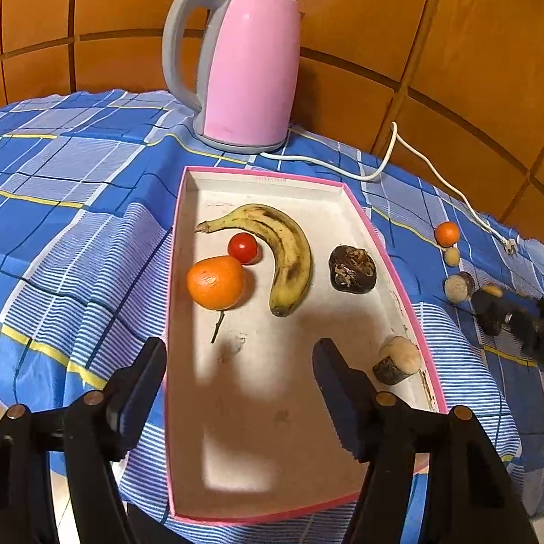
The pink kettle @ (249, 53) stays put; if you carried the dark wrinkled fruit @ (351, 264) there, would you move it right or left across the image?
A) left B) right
A

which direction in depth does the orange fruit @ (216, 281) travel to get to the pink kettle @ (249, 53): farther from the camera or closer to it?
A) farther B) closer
A

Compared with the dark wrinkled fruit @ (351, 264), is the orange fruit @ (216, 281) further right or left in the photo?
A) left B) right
A

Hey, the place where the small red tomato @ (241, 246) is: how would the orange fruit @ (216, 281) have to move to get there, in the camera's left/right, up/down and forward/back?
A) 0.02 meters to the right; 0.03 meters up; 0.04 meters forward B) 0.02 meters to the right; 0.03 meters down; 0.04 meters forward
A

